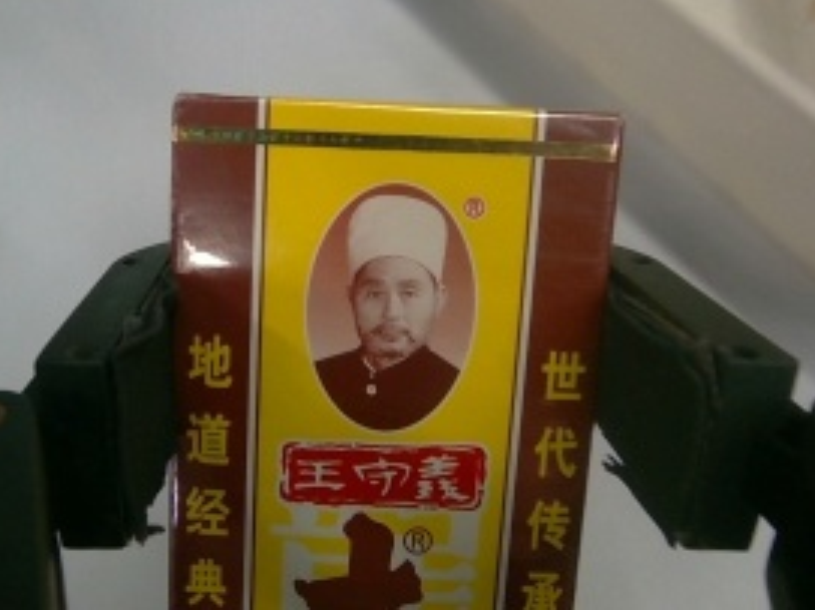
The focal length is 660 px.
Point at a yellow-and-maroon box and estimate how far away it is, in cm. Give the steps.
Location: (395, 226)
Edges: (177, 350), (595, 367)
Size in the image = sqrt((595 - 177)**2 + (367 - 350)**2) = 418 px
True size ~ 5.5 cm
Distance from the camera = focal length * true size / size in the image = 660 * 5.5 / 418 = 8.7 cm
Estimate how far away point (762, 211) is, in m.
0.160
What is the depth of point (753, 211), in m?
0.163
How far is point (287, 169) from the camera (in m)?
0.083
